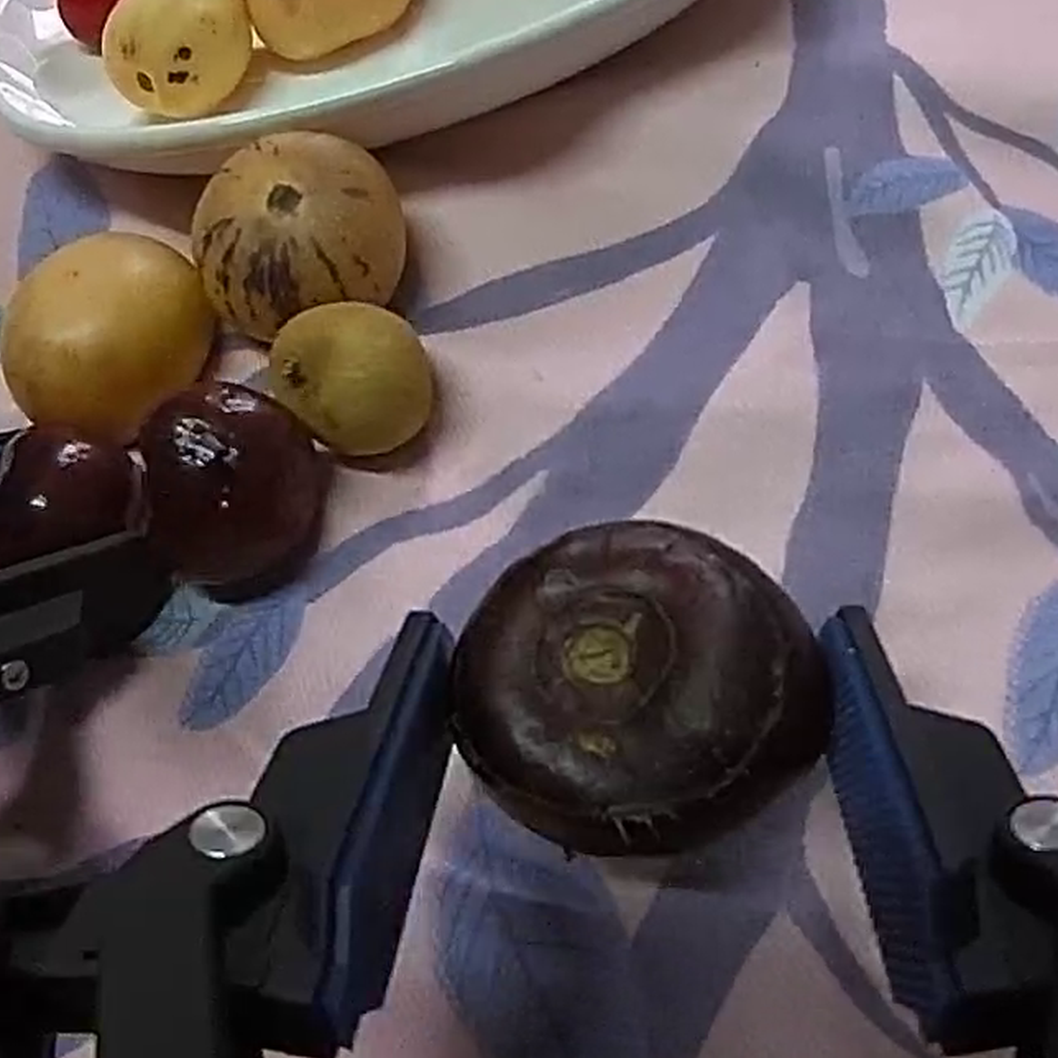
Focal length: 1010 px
(1) Is the flattish dark purple fruit at pixel <639, 703>'s width under 2 centimetres? Write 1 for yes and 0 for no.
Solution: 0
(2) I want to know how far the flattish dark purple fruit at pixel <639, 703> is from the camera. Give it in centimetres. Say it as you would aloud.
Solution: Ten centimetres
